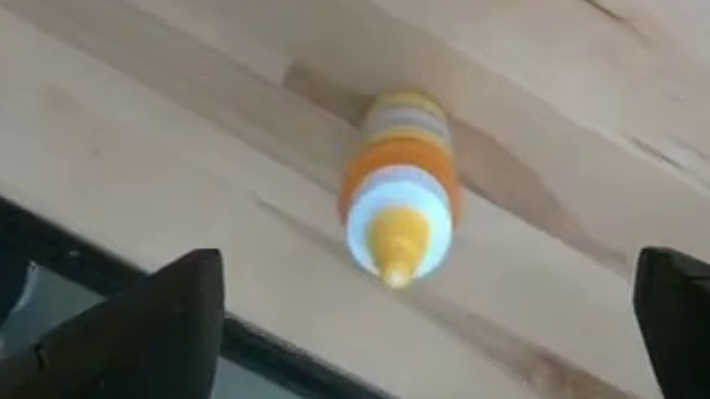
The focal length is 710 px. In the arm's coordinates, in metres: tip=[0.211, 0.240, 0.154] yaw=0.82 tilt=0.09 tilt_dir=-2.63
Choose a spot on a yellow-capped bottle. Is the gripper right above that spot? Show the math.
Yellow-capped bottle: pixel (399, 190)
Spot straight below the gripper: (447, 74)
Error right in the image ~ -0.011 m
Error up in the image ~ -0.010 m
Image right, in the arm's axes = (cos(yaw), sin(yaw)) = (cos(0.82), sin(0.82)) = (0.682, 0.731)
Image up, in the arm's axes = (-sin(yaw), cos(yaw)) = (-0.731, 0.682)
Move = error right * image right + error up * image up = -0.011 * (0.682, 0.731) + (-0.010) * (-0.731, 0.682) = (0.000, -0.015) m
Goal = tip + move = (0.211, 0.240) + (0.000, -0.015) = (0.211, 0.225) m
Length of the move = sqrt(0.000**2 + (-0.015)**2) = 0.015 m
Lined up (within 0.02 m)? 0.015 < 0.02, so yes
